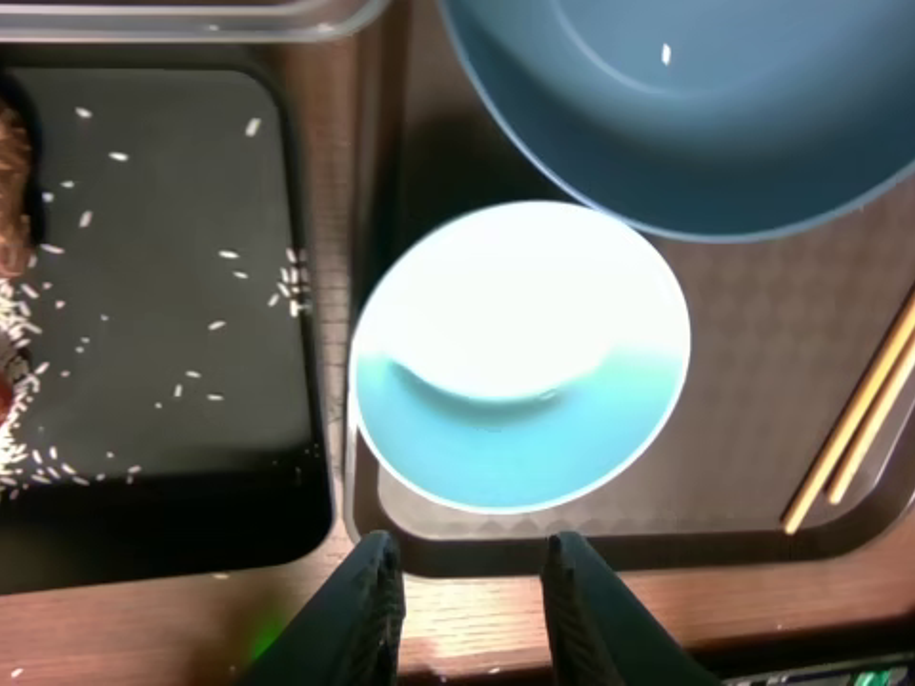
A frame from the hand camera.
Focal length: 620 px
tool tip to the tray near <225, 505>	200 mm
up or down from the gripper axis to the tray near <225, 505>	down
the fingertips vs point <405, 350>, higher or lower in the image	lower
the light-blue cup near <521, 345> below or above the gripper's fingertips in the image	above
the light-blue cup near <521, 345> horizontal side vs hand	right
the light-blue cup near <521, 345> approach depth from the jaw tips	162 mm
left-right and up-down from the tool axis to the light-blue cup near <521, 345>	right: 21 mm, down: 43 mm
